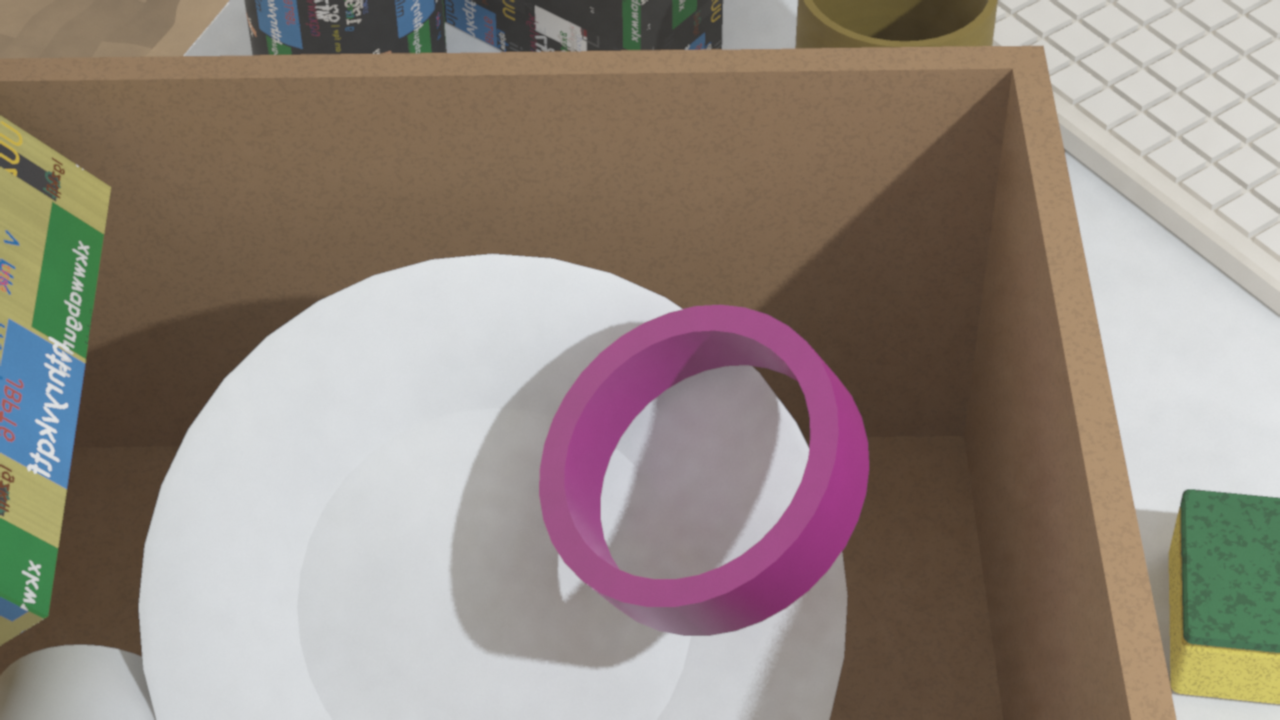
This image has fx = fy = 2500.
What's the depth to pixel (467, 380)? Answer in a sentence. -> That's 75.3 cm.
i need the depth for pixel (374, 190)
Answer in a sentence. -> It's roughly 79.3 cm from the lens.
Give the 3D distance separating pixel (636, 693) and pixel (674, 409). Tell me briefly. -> Somewhere around 8.5 cm.
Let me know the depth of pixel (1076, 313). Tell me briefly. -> Roughly 68.8 cm.
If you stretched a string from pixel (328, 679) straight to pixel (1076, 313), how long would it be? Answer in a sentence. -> I'd say 24.4 cm.
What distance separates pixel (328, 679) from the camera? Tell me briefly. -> Roughly 74.1 cm from the viewpoint.
